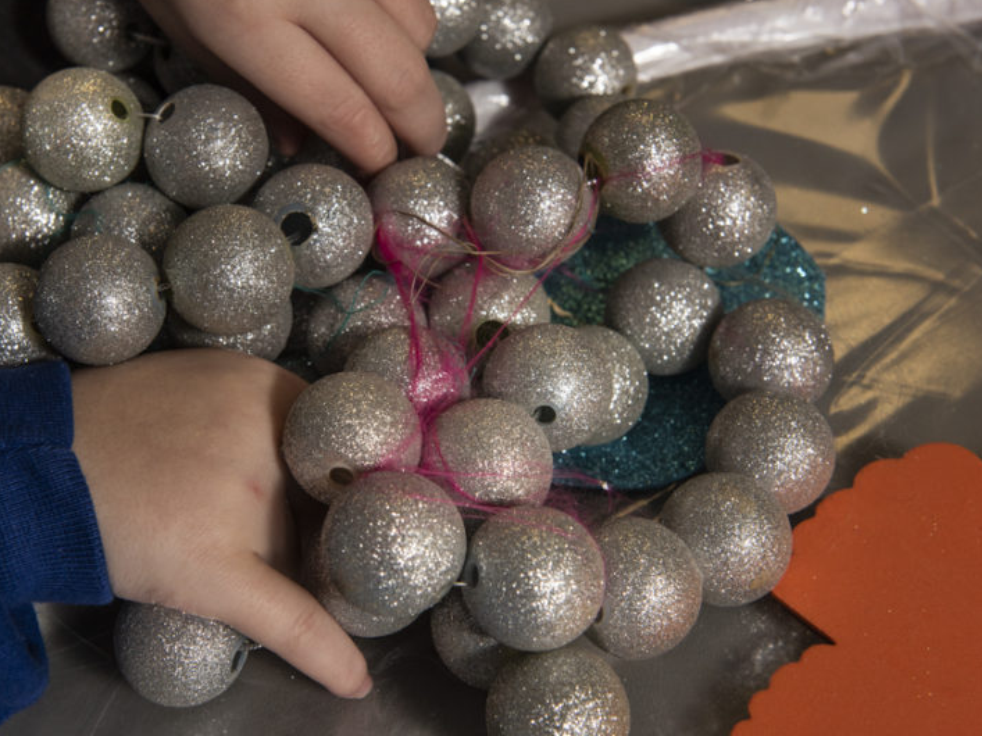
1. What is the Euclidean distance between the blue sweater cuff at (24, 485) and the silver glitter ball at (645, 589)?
166 mm.
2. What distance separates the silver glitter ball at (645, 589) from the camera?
373 mm.
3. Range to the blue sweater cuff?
385 mm.
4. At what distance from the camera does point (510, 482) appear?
384 mm.
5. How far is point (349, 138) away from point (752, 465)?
154 mm.
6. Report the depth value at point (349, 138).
441 mm.
